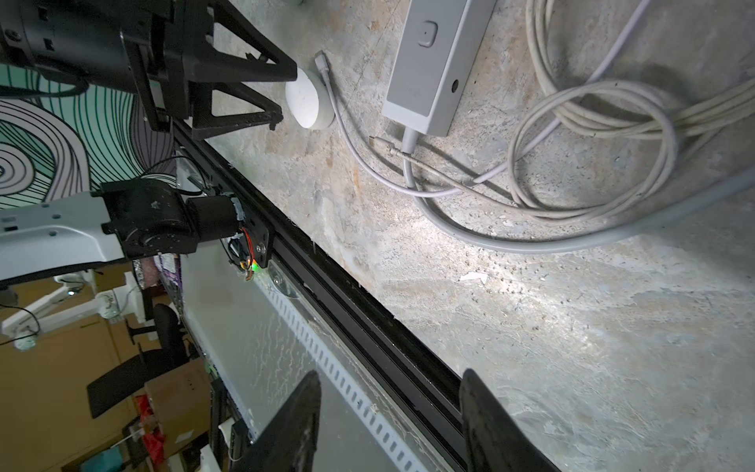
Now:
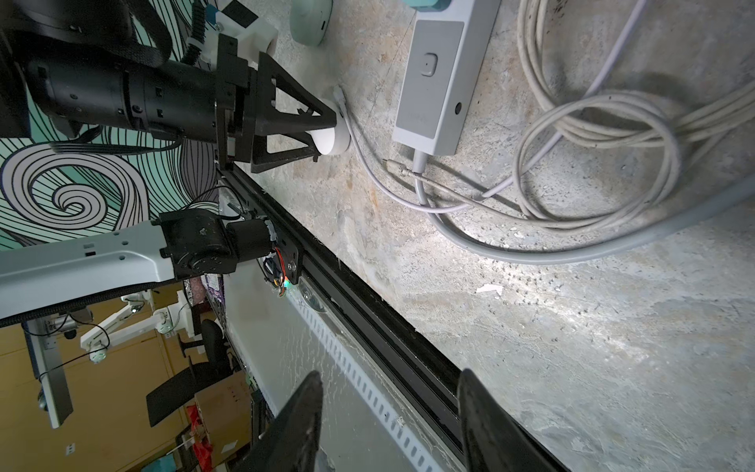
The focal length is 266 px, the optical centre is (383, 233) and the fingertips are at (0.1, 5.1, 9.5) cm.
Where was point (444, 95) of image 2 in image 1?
[442, 69]
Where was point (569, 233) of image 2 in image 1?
[559, 223]
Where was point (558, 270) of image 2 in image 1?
[545, 259]
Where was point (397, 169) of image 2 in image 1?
[385, 148]
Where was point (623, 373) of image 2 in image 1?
[598, 360]
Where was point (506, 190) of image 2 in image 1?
[497, 177]
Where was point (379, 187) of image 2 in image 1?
[363, 167]
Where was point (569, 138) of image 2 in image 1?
[567, 125]
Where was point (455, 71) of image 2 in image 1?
[456, 43]
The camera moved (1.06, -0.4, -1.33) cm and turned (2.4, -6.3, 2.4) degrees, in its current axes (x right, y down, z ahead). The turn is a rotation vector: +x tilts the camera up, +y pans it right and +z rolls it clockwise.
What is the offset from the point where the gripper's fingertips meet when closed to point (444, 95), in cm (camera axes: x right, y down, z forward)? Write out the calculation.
In image 1: (442, 69)
Lens distortion: small
With the camera's turn undone = (442, 69) rotated by (-2.4, 6.3, -2.4) degrees = (465, 77)
Parallax in x = 465 - 444 = 21 px
Pixels from centre = 465 - 383 = 82 px
Depth = (focal length · move right - pixels from centre · move ahead) / parallax = (266 · 1.06 - 82 · (-1.33)) / 21 = (281.96 - (-109.06)) / 21 = 391.02 / 21 = 18.6 cm
Right of the camera ≈ 4.2 cm
Down from the camera ≈ -9.0 cm
Offset = (right, down, depth) - fingertips = (4.2, -9.0, 18.6) - (0.1, 5.1, 9.5) = (4.1, -14.1, 9.1) cm
Between the fingers? no
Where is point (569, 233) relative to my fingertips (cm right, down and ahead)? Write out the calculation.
In image 1: (559, 223)
Lens distortion: small
With the camera's turn undone = (559, 223) rotated by (-2.4, 6.3, -2.4) degrees = (604, 225)
Parallax in x = 604 - 569 = 35 px
Pixels from centre = 604 - 383 = 221 px
Depth = (focal length · move right - pixels from centre · move ahead) / parallax = (266 · 1.06 - 221 · (-1.33)) / 35 = (281.96 - (-293.93)) / 35 = 575.89 / 35 = 16.5 cm
Right of the camera = (x - centre x) · depth / focal length = (569 - 383) · 16.5 / 266 = 11.5 cm
Down from the camera = (y - centre y) · depth / focal length = (233 - 233) · 16.5 / 266 = 0.0 cm
Offset = (right, down, depth) - fingertips = (11.5, 0.0, 16.5) - (0.1, 5.1, 9.5) = (11.4, -5.1, 7.0) cm
Between the fingers? no
